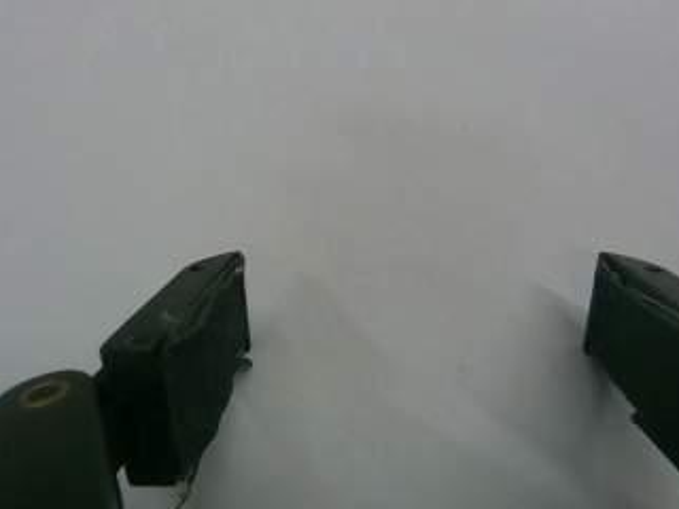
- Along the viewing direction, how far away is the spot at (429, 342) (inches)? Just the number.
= 4.1
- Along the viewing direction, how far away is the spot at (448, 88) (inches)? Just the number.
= 5.7
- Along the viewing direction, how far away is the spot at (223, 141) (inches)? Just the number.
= 5.4
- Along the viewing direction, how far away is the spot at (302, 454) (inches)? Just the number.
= 3.8
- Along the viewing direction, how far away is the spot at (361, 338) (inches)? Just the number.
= 4.2
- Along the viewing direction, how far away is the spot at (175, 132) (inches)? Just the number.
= 5.5
